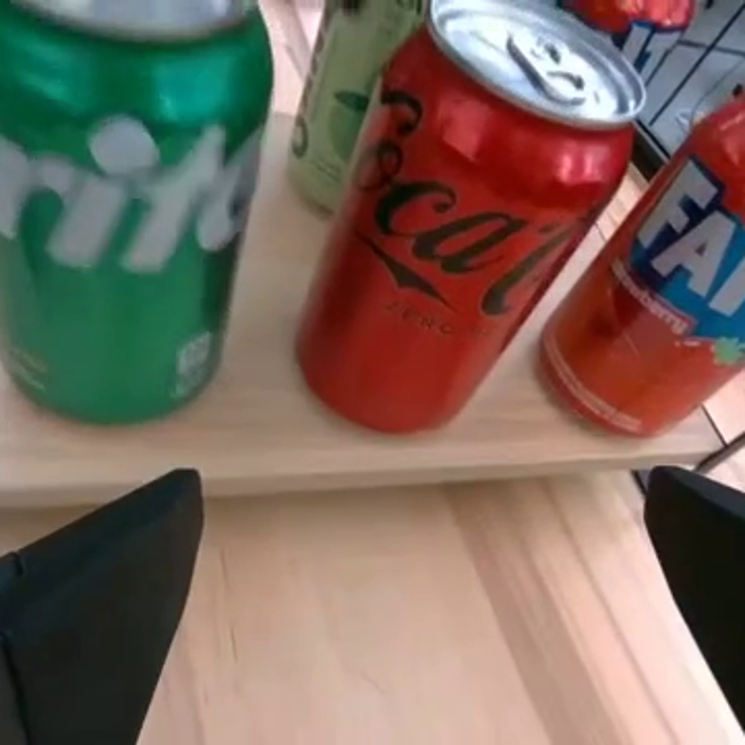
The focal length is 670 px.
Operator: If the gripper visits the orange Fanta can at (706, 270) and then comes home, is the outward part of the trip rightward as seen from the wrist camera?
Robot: yes
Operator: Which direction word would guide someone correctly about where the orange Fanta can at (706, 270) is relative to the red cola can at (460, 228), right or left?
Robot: right
